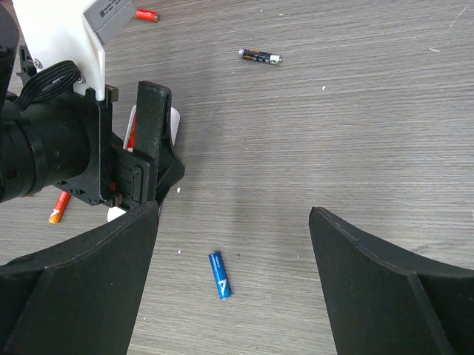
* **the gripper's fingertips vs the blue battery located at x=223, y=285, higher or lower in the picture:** higher
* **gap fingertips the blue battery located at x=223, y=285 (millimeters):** 140
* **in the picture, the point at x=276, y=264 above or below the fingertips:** below
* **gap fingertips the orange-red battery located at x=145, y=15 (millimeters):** 286
